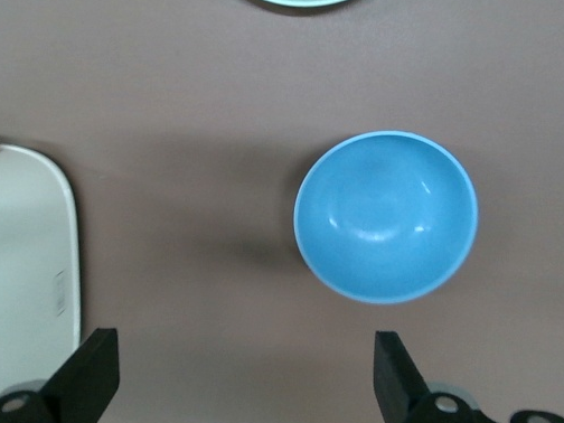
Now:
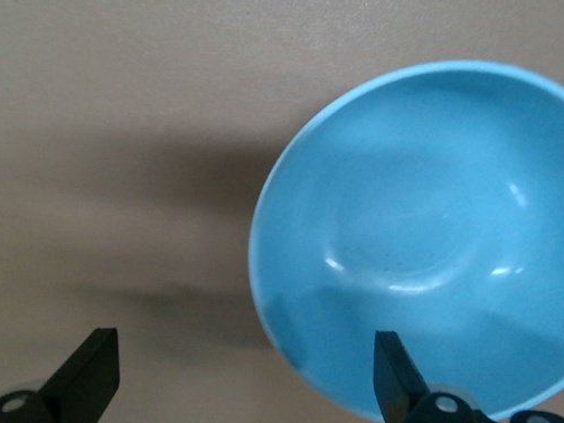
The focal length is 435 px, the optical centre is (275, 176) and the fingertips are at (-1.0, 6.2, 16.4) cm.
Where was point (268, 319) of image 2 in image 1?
[303, 250]
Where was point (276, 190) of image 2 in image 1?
[306, 188]
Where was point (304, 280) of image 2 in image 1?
[320, 232]
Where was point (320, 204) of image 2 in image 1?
[327, 194]
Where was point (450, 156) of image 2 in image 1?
[393, 170]
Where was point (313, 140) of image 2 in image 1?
[324, 164]
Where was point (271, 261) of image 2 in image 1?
[303, 221]
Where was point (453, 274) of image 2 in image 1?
[397, 230]
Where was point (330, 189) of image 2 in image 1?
[332, 186]
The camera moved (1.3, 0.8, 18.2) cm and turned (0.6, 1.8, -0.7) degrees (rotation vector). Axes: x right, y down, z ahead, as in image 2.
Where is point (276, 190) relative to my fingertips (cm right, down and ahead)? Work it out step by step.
Same point in image 1: (306, 188)
Lens distortion: small
With the camera's turn undone = (306, 188) rotated by (-0.6, -1.8, 0.7) degrees = (292, 193)
Disparity in x = 292 - 276 = 16 px
Pixels from centre = 292 - 275 = 17 px
Depth = (focal length · move right - pixels from centre · move ahead) / disparity = (435 · 1.3 - 17 · 18.2) / 16 = (565.5 - 309.4) / 16 = 256.1 / 16 = 16.0 cm
Right of the camera = (x - centre x) · depth / focal length = (276 - 275) · 16.0 / 435 = 0.0 cm
Down from the camera = (y - centre y) · depth / focal length = (190 - 176) · 16.0 / 435 = 0.5 cm
Offset = (right, down, depth) - fingertips = (0.0, 0.5, 16.0) - (-1.0, 6.2, 16.4) = (1.0, -5.7, -0.4) cm
Between the fingers? no
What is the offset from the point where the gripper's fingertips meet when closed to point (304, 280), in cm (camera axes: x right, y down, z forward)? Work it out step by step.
Same point in image 1: (320, 232)
Lens distortion: small
With the camera's turn undone = (320, 232) rotated by (-0.6, -1.8, 0.7) degrees = (306, 237)
Disparity in y = 237 - 280 = -43 px
Pixels from centre = 237 - 176 = 61 px
Depth = (focal length · move down - pixels from centre · move ahead) / disparity = (435 · 0.8 - 61 · 18.2) / (-43) = (348 - 1110.2) / (-43) = -762.2 / (-43) = 17.7 cm
Right of the camera = (x - centre x) · depth / focal length = (304 - 275) · 17.7 / 435 = 1.2 cm
Down from the camera = (y - centre y) · depth / focal length = (280 - 176) · 17.7 / 435 = 4.2 cm
Offset = (right, down, depth) - fingertips = (1.2, 4.2, 17.7) - (-1.0, 6.2, 16.4) = (2.2, -2.0, 1.3) cm
Between the fingers? no
